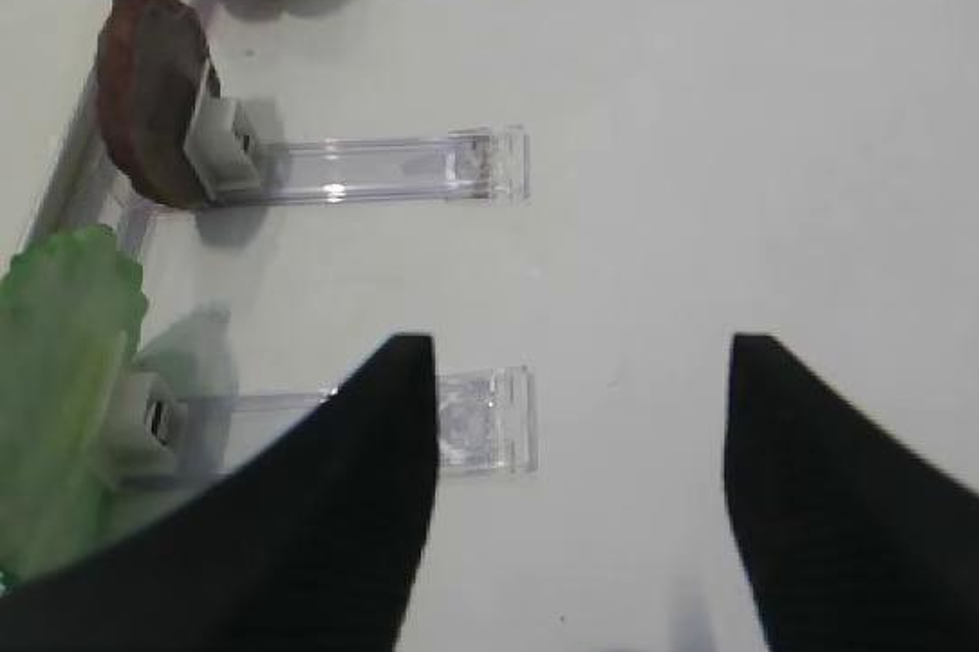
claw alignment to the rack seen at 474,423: left: 1.6 inches and down: 5.2 inches
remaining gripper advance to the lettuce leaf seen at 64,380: 5.2 inches
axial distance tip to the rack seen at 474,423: 7.0 inches
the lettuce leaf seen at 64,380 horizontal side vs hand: left
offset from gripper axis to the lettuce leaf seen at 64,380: left: 6.3 inches and down: 3.2 inches
